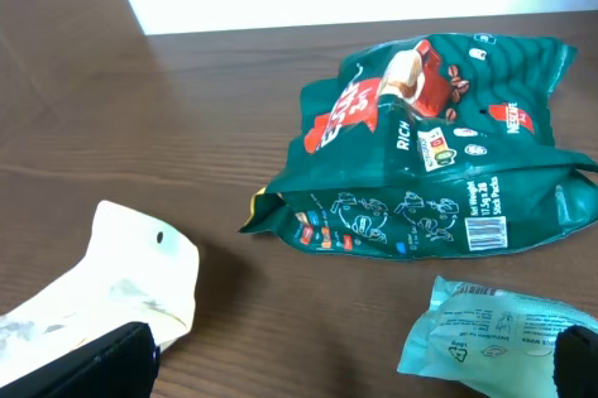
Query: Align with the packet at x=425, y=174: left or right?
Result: right
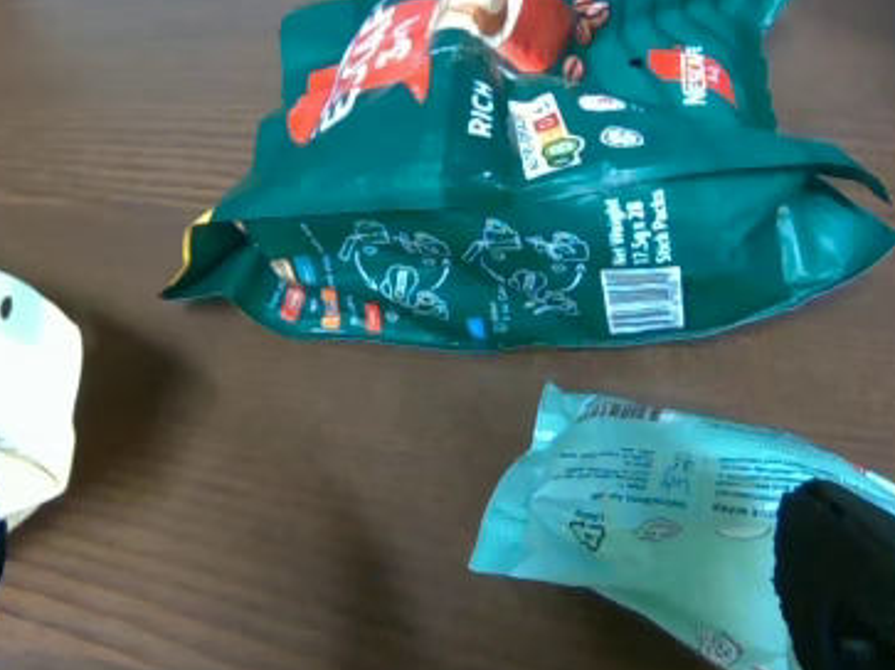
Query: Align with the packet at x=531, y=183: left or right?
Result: right
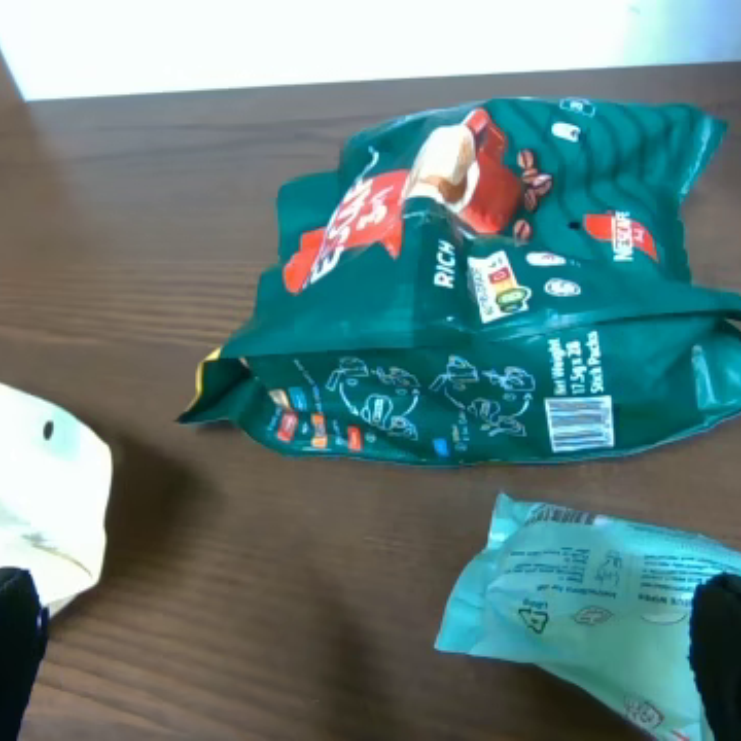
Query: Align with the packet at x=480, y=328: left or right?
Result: right
